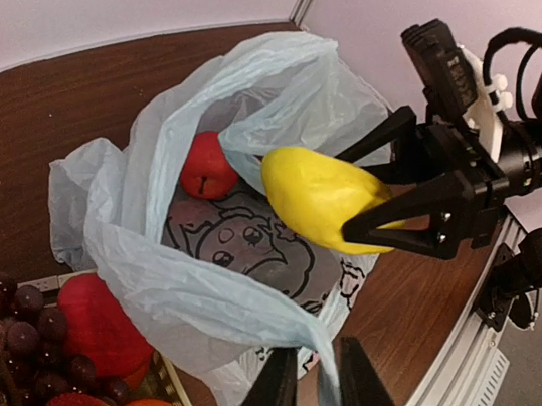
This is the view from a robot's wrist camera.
If a cloth is pulled across the picture starting from the right edge, which gets covered first: the yellow fruit at column 312, row 195 or the red fruit at column 206, row 165?
a: the red fruit
b: the yellow fruit
b
If the camera photo were rotated 180 degrees, which side of the red fruit at column 206, row 165 would the yellow fruit at column 312, row 195 appear on: left or right?
a: left
b: right
a
